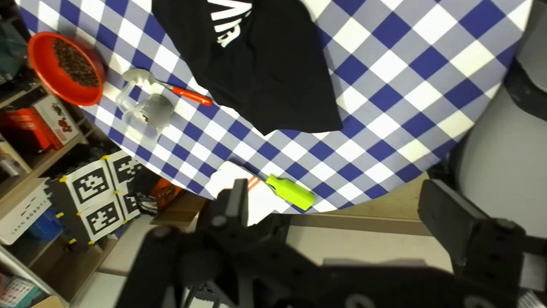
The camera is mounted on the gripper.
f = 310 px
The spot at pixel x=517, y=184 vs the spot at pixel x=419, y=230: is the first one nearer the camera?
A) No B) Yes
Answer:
B)
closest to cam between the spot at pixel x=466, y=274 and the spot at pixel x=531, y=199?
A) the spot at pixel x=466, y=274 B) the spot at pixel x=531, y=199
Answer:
A)
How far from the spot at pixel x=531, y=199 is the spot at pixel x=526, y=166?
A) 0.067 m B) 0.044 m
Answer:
B)
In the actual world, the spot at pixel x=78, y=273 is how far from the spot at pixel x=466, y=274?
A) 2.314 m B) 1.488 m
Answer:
A)
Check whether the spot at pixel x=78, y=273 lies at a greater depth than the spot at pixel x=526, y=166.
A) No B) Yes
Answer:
B)
